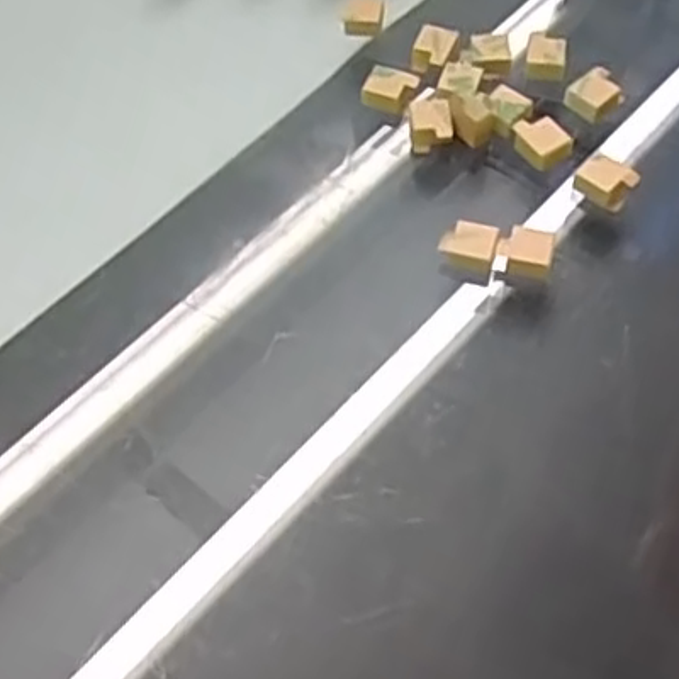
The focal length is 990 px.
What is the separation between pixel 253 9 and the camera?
0.292 meters

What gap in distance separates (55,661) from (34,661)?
2.0cm

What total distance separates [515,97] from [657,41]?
1114 millimetres

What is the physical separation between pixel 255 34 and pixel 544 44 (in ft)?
0.281

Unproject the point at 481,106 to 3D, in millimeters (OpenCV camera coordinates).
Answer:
(35, -58, 243)

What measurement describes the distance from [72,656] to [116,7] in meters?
0.619

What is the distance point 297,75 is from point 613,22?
3.543 feet

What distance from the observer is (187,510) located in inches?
39.02

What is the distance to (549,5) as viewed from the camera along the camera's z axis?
1.186 meters

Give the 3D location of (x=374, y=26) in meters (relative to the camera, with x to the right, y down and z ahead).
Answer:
(0.010, -0.085, 0.269)

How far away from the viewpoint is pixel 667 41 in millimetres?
1246

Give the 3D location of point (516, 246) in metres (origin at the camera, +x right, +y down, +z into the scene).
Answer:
(0.040, -0.021, 0.223)

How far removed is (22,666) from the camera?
33.81 inches

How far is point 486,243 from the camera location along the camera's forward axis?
0.226 meters

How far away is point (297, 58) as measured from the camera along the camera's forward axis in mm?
282

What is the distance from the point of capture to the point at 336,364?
3.404 feet

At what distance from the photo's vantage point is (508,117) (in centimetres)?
24.7
